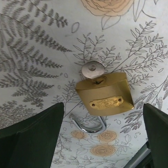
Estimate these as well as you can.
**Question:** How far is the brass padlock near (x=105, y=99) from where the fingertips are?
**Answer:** roughly 14 mm

